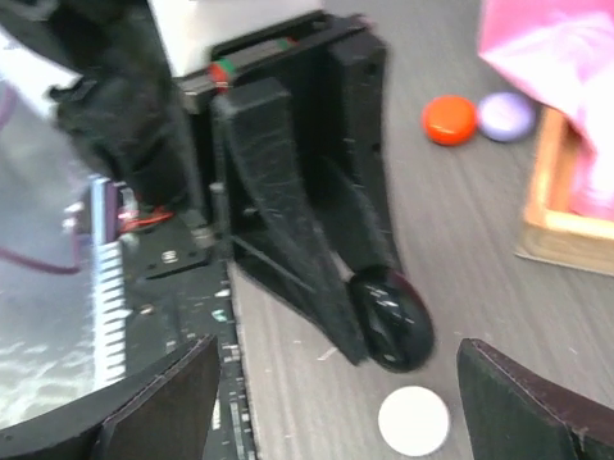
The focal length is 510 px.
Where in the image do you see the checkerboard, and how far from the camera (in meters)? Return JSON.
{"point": null, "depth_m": null}

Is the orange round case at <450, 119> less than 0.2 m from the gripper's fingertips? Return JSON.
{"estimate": false}

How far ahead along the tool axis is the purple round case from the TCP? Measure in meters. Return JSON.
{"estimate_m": 0.321}

